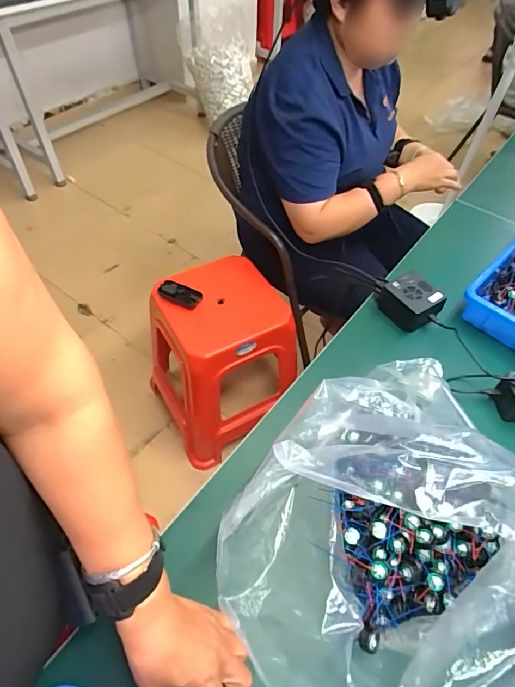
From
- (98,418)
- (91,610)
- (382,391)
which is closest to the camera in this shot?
(98,418)

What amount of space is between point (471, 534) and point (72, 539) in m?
0.382

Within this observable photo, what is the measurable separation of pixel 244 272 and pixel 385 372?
0.644m

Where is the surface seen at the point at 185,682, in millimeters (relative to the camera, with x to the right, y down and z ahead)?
(-59, 280, 353)

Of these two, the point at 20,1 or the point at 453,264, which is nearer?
the point at 453,264

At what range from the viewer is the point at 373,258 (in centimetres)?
113.1

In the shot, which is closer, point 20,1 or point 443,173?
point 443,173

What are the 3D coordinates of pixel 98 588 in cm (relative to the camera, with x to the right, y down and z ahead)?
(-12.4, 19.2, 33.5)

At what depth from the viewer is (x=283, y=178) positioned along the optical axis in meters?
0.932

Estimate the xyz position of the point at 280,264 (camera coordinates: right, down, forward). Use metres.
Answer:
(0.060, -0.210, 1.143)

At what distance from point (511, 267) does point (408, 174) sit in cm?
33.1

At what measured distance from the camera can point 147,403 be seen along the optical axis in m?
1.459

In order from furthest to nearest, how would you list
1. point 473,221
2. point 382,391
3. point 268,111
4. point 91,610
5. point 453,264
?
point 453,264, point 473,221, point 268,111, point 382,391, point 91,610

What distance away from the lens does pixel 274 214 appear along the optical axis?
3.377 ft

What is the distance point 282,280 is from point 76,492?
94.8 centimetres

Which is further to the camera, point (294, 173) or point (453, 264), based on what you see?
point (453, 264)

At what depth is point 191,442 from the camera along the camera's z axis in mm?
1268

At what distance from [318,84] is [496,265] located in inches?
19.97

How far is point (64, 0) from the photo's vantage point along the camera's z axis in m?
2.099

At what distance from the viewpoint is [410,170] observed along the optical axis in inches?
37.21

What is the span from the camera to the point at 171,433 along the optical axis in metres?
1.394

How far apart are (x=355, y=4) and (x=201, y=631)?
985 millimetres

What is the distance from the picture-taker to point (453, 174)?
3.053 ft
